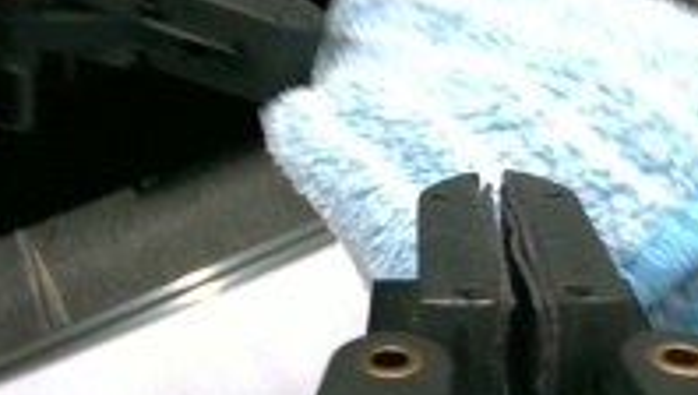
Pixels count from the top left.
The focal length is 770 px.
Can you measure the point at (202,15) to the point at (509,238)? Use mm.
110

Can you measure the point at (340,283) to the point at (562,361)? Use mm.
417

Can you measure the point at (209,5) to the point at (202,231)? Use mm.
1362

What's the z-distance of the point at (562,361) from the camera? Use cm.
7.5

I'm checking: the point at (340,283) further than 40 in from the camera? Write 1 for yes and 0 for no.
0

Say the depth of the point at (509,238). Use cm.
9.5

